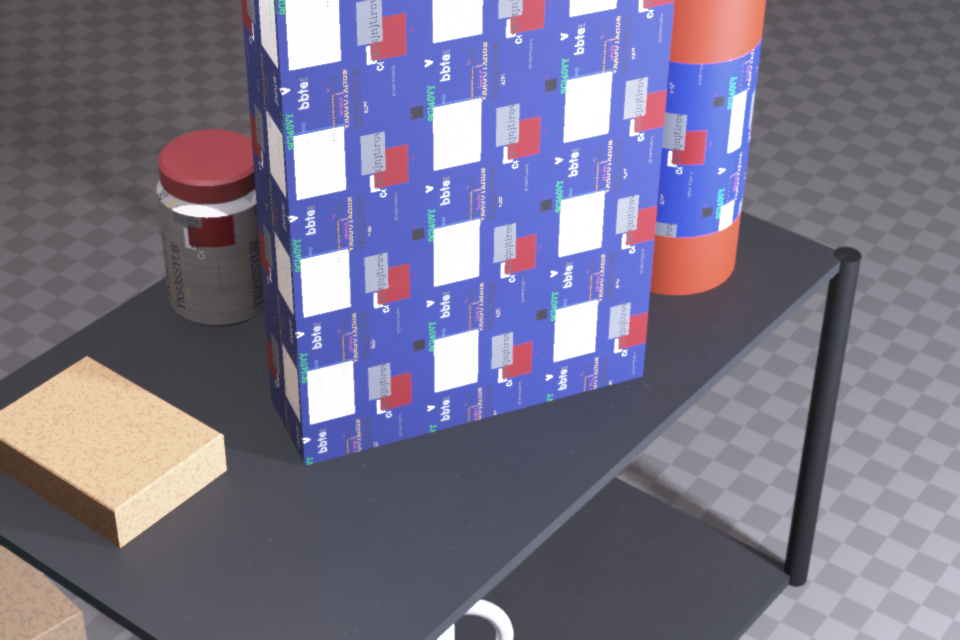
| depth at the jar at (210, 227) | 96.6 cm. |
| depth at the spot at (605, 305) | 94.0 cm. |
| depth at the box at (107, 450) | 89.2 cm. |
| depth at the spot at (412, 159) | 83.8 cm. |
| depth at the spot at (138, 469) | 88.1 cm. |
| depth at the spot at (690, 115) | 97.0 cm. |
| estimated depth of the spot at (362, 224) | 84.8 cm. |
